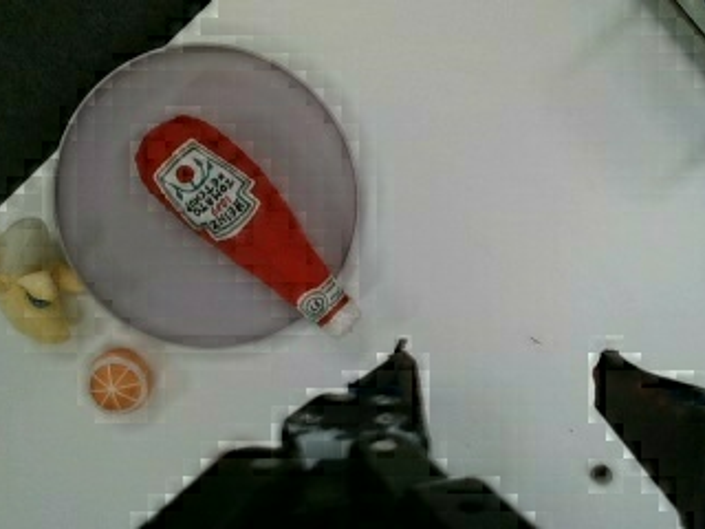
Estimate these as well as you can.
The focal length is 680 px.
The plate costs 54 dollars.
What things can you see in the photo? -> I can see a red ketchup bottle, a round plate, an orange-slice-patterned object, a yellow toy and black gripper fingers on a white surface.
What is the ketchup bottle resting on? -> The ketchup bottle is resting on the round plate.
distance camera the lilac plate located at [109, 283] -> about 564 millimetres
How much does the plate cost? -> The plate costs 54 dollars.
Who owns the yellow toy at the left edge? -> I can't tell who owns the yellow toy from the photo.
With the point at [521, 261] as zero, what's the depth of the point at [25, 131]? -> about 667 millimetres
